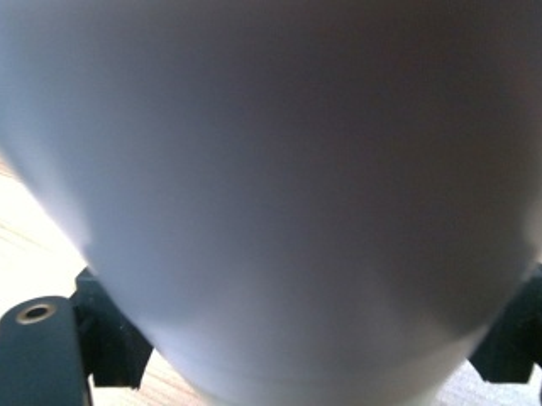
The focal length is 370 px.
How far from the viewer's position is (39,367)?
2.12 inches

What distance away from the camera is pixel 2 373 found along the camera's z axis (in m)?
0.05

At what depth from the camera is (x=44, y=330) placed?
61mm

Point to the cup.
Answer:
(302, 185)

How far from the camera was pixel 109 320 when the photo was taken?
2.83 inches
